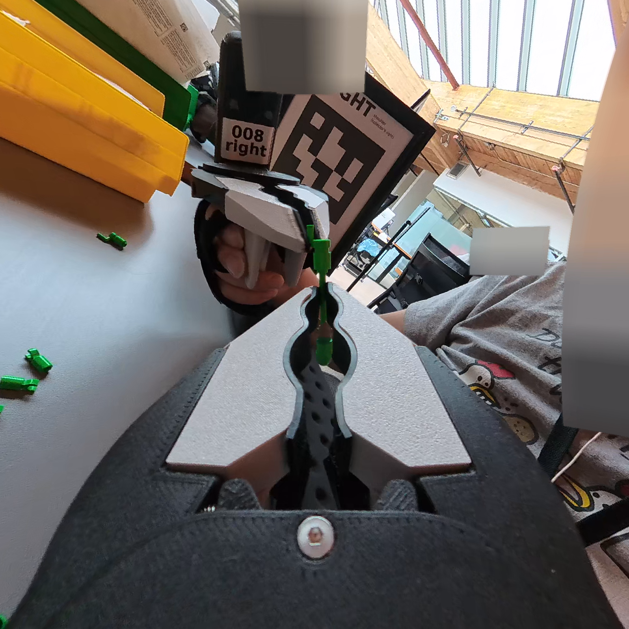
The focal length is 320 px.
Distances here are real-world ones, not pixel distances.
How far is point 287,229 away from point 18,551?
162mm

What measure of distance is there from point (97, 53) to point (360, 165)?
400 millimetres

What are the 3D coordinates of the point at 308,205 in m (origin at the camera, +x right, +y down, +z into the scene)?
(-0.003, -0.056, 0.163)

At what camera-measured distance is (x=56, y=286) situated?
8.90 inches

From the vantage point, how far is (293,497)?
0.618 feet

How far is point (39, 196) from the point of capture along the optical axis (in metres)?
0.291

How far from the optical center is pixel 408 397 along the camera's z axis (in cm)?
7.8

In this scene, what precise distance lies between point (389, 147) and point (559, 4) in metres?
6.073

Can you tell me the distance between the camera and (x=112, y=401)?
7.40 inches

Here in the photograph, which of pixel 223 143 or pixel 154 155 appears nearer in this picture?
pixel 223 143

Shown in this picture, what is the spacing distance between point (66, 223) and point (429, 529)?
350 millimetres

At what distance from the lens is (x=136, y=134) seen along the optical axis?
35.4 cm

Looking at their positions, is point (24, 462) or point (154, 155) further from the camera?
point (154, 155)

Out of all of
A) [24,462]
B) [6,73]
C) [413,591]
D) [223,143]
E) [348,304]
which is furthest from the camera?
[6,73]

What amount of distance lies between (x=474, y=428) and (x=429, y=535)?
0.029 m

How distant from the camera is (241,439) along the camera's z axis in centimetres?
7.0

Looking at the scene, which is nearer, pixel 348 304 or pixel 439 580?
pixel 439 580

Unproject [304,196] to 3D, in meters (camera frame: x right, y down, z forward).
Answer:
(-0.006, -0.072, 0.193)

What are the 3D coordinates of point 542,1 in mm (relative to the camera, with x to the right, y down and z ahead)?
(3136, -4281, 4243)

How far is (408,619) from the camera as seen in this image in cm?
4.1

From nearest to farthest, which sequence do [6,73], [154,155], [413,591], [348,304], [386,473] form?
[413,591], [386,473], [348,304], [6,73], [154,155]

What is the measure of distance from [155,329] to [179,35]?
1.972 ft

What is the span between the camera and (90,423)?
0.171 m
